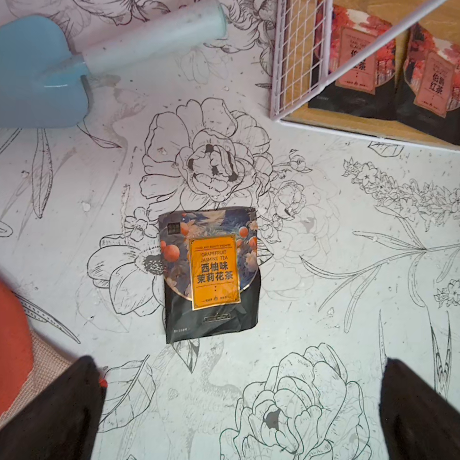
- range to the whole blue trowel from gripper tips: 23 centimetres.
